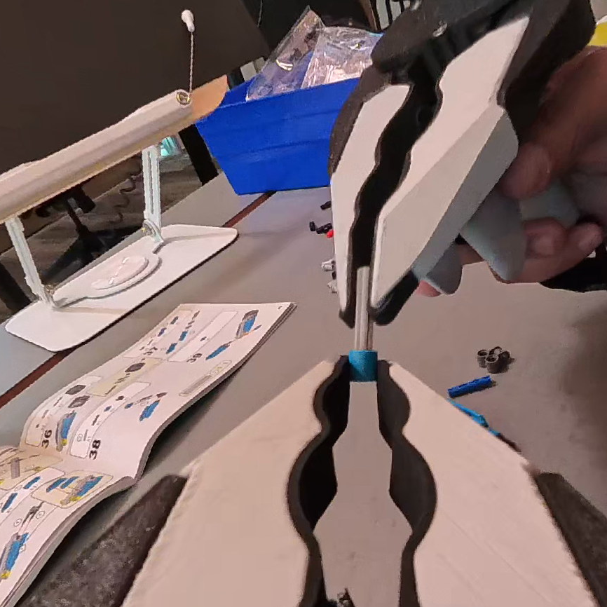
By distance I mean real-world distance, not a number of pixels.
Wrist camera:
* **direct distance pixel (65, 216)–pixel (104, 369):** 384 centimeters
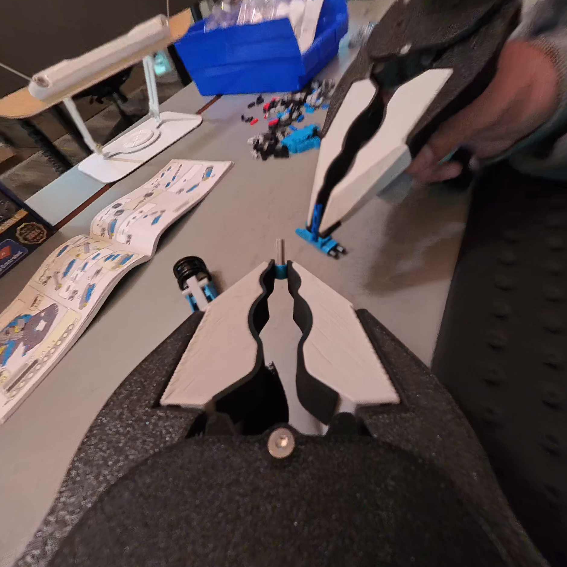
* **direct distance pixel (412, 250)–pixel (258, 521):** 22 centimeters
